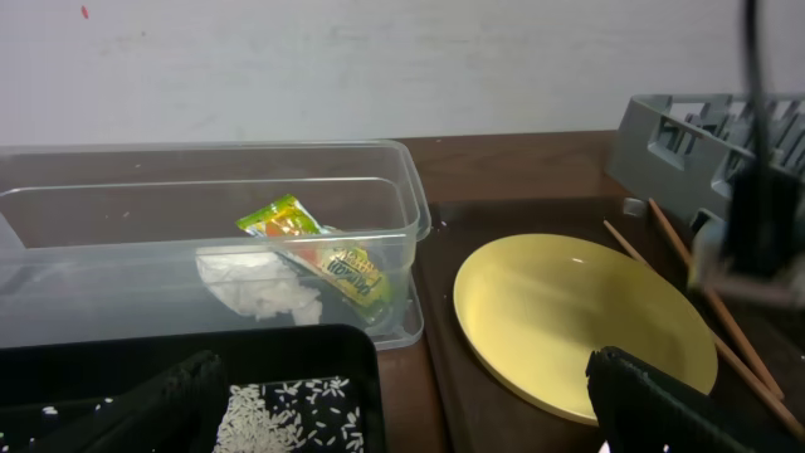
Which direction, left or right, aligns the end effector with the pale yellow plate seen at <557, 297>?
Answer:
right
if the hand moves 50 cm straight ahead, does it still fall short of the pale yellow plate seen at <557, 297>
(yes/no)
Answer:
No
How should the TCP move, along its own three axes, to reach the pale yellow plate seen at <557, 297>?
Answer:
Right 12.6 cm / down 12.8 cm / forward 20.7 cm
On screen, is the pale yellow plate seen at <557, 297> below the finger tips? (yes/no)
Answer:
No
